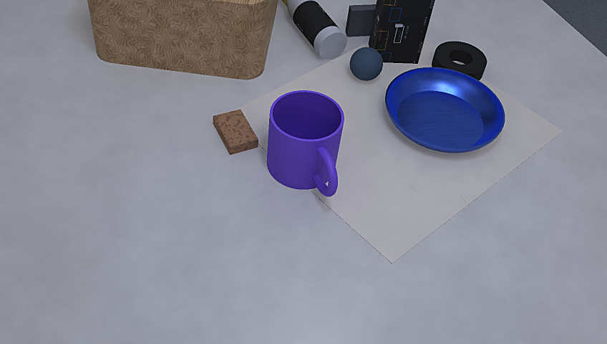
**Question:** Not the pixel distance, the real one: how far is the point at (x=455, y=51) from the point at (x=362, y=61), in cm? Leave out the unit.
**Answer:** 14.9

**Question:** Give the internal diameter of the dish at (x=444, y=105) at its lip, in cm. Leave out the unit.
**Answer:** 14.2

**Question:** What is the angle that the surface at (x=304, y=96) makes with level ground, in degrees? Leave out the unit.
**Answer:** 90

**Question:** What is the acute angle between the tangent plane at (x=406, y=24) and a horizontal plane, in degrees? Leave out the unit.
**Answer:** 90

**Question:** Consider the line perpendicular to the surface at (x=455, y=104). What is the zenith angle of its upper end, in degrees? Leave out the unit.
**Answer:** 0

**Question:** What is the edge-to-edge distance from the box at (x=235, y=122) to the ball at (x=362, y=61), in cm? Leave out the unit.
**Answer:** 16.0

